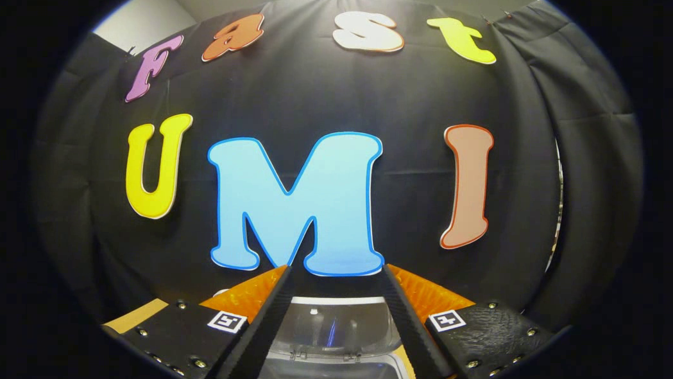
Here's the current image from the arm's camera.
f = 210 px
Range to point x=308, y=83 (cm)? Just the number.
35.9
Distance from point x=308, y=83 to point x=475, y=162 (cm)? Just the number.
39.5
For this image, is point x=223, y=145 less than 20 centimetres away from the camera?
no
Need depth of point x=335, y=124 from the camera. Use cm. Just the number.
35.4
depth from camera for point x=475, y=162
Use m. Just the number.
0.356
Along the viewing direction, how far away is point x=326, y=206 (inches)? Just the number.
13.4
